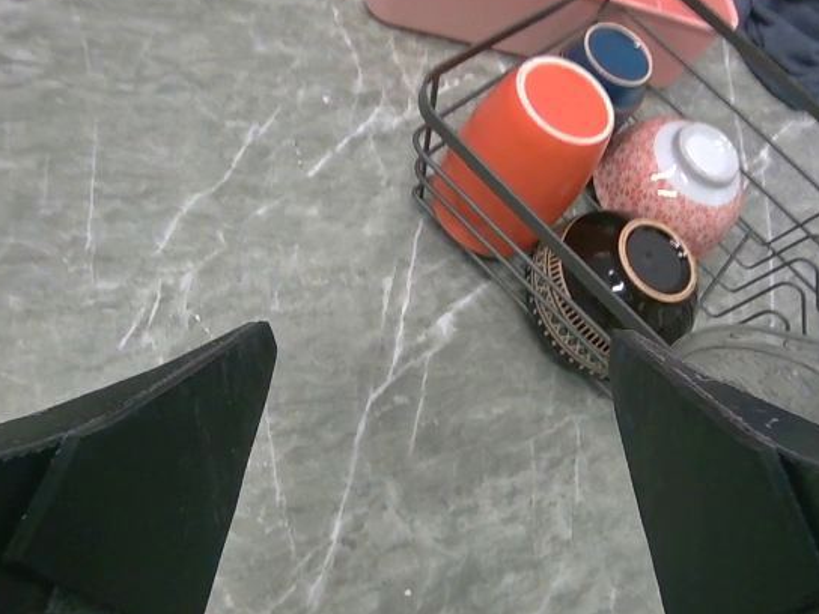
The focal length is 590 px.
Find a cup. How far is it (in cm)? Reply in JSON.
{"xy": [610, 51], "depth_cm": 37.3}
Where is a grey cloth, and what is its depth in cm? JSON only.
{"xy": [804, 14], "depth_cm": 61.7}
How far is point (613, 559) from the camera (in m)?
0.341
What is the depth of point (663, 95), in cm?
50.0
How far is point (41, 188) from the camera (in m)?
0.322
